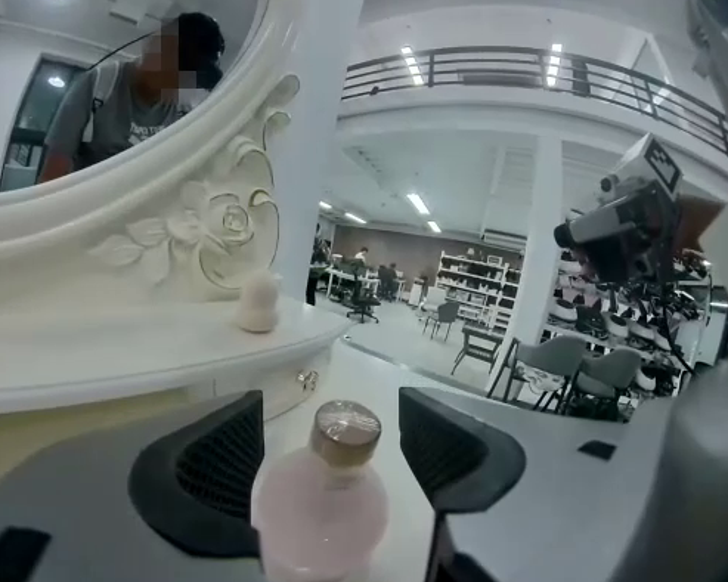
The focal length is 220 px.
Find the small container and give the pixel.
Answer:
[322,501]

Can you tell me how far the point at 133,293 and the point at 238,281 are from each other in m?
0.118

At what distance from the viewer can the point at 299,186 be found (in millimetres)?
319

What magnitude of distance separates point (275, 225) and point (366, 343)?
2.840 m

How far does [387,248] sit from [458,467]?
4.746 meters

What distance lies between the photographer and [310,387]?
10.01 inches

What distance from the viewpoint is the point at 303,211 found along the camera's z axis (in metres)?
0.347

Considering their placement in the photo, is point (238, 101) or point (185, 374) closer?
point (185, 374)

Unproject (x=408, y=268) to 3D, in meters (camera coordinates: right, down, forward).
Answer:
(0.937, -0.478, 4.683)

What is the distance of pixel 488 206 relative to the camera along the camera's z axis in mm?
3418

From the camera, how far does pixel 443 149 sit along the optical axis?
90.01 inches

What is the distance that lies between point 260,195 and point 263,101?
4.64 inches

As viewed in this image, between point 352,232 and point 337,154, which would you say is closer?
point 337,154

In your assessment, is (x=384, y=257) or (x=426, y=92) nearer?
(x=426, y=92)

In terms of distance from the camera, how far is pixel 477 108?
5.236 ft

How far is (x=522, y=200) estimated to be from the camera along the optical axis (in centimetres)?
289.2

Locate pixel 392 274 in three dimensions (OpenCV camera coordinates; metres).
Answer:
(0.584, -0.350, 4.622)

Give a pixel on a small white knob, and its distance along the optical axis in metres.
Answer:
[257,302], 0.187 metres

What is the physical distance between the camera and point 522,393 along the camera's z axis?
1.701m
